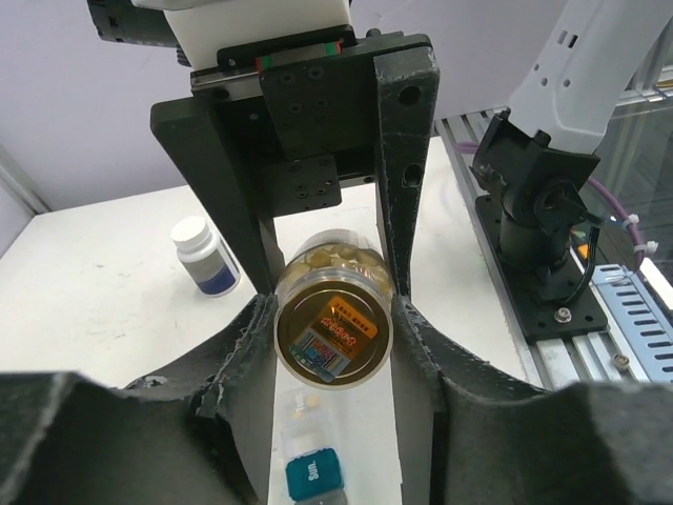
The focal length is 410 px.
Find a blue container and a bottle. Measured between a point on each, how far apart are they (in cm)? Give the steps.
Blue container: at (312, 475), depth ~ 29.8 cm
Bottle: at (204, 256), depth ~ 43.5 cm
Offset in the image plane ~ 20.1 cm
Depth offset = 43.5 - 29.8 = 13.7 cm
Distance = sqrt(offset in the image plane**2 + depth offset**2) = sqrt(20.1**2 + 13.7**2) = 24.3 cm
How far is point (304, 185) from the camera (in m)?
0.20
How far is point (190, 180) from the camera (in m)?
0.15
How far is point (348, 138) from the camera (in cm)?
17.4
